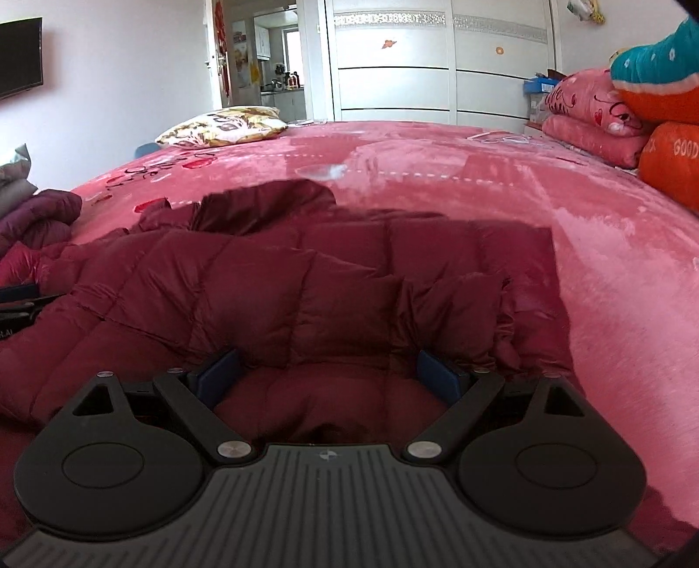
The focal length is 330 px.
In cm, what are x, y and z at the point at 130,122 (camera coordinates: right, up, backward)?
(-140.9, 111.4, -155.6)

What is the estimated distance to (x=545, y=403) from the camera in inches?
2.76

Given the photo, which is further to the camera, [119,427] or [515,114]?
[515,114]

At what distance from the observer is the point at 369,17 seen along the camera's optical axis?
1.60m

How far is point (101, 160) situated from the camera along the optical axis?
4.537ft

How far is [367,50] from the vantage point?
1743 mm

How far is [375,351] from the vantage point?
0.13 meters

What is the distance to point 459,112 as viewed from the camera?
1874 mm

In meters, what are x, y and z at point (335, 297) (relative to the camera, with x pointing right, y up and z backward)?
(-0.005, -0.001, -0.129)

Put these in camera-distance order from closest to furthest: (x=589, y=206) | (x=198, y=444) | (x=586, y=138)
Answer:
(x=198, y=444), (x=589, y=206), (x=586, y=138)

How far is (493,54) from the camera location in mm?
1586

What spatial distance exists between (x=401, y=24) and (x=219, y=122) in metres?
1.69

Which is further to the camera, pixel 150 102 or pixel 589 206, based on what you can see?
pixel 150 102

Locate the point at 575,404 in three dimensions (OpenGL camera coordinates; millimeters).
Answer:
(62, -30, -69)

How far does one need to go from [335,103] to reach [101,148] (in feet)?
5.17

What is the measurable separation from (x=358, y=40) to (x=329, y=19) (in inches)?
10.74

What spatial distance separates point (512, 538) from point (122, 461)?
71mm

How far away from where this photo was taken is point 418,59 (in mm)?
1721

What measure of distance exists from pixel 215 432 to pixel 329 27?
2.47 meters

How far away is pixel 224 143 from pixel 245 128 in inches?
2.87

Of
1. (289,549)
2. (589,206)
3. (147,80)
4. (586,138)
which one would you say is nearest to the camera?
(289,549)

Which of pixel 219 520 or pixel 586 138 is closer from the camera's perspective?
pixel 219 520

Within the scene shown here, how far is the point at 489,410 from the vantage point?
77mm
